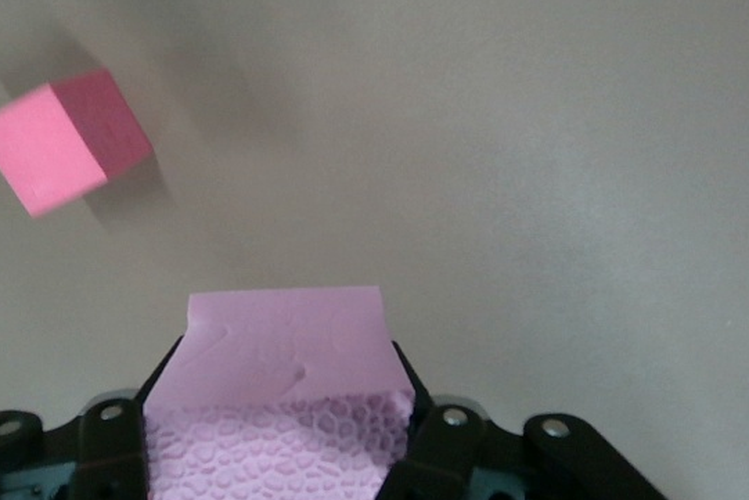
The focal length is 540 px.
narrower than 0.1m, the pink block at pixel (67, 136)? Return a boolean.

true

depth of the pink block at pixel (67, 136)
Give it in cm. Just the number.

29.4

